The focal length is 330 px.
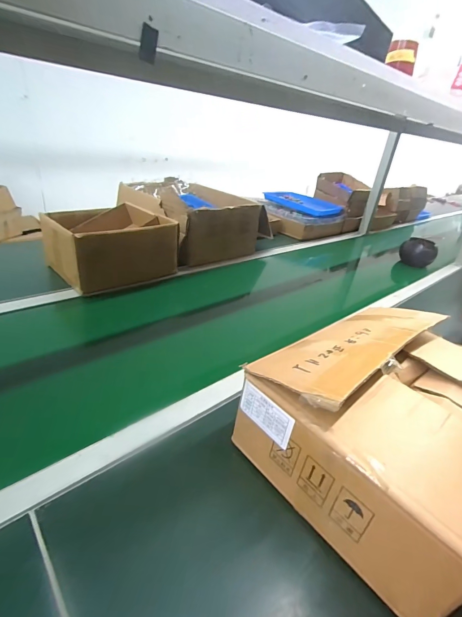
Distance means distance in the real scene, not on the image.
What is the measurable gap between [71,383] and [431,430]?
712 mm

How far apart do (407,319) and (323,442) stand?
0.880 feet

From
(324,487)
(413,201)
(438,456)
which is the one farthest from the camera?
(413,201)

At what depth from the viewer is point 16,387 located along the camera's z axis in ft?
2.148

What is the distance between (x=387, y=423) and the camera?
1.139 ft

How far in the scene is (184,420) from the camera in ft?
1.642

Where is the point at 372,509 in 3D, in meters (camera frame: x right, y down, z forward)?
(0.135, 0.192, 0.311)

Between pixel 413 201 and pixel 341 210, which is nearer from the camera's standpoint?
pixel 341 210

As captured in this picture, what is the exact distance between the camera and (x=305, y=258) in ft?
4.909

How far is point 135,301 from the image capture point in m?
0.894

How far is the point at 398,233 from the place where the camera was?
201.1 centimetres

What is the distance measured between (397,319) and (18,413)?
2.524ft

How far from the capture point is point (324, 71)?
411mm

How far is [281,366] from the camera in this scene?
0.398m

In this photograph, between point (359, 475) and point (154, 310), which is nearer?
point (359, 475)

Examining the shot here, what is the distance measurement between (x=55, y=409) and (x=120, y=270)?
0.365 m

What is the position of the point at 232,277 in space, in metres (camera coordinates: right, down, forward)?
(0.004, -0.111, 1.157)

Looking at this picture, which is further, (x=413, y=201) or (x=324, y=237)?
(x=413, y=201)

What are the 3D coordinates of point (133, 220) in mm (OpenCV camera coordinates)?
(-290, -262, 969)

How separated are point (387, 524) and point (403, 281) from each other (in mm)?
1195

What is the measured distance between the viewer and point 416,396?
0.385 meters

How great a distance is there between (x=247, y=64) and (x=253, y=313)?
816 millimetres

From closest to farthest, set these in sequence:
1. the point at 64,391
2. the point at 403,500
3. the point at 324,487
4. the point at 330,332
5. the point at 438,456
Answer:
the point at 403,500 < the point at 438,456 < the point at 324,487 < the point at 330,332 < the point at 64,391
